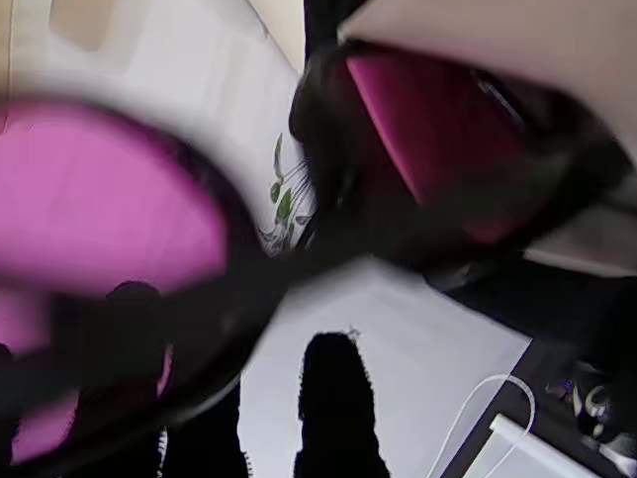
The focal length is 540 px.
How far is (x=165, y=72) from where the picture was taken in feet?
1.835

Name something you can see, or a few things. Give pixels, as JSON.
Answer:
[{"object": "black-framed glasses", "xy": [3, 216]}]

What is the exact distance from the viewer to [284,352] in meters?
1.233

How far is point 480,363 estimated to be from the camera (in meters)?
1.270

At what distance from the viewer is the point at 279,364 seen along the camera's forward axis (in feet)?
4.031

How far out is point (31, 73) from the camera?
380 millimetres

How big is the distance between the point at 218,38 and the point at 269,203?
1.126 feet

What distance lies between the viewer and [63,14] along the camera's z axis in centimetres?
40.5

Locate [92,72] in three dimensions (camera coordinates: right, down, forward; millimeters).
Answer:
(-200, -148, 452)

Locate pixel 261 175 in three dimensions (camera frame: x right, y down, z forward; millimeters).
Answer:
(-95, -103, 874)

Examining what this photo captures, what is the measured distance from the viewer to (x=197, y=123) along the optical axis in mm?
648

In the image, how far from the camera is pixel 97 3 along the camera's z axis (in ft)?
1.434
